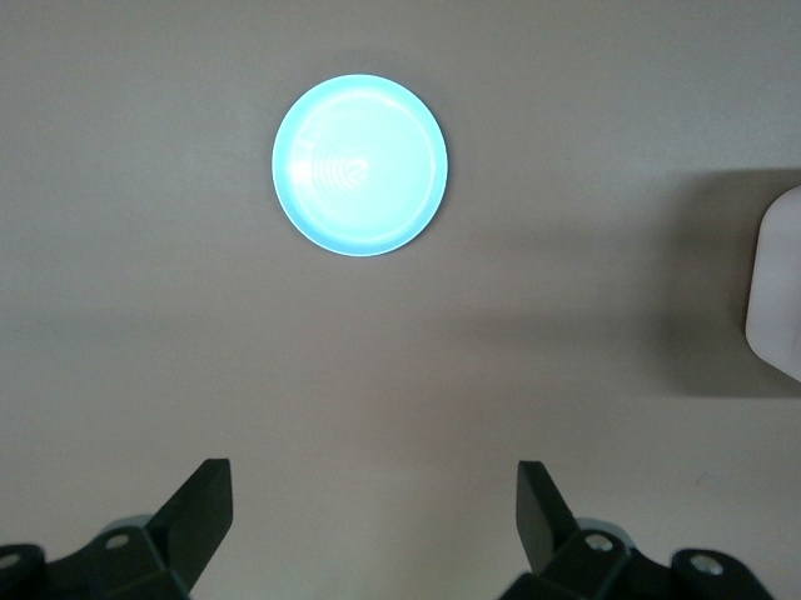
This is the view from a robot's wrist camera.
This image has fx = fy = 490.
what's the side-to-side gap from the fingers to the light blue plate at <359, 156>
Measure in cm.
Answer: I'd say 3.8 centimetres left.
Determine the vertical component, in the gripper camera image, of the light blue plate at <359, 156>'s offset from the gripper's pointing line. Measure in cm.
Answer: Estimate: 19.0 centimetres up.
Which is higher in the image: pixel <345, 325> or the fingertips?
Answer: Pixel <345, 325> is higher in the image.
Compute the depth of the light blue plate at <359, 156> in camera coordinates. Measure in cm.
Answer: About 51.9 centimetres from the camera.
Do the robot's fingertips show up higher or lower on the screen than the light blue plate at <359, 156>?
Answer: The robot's fingertips are lower in the image.
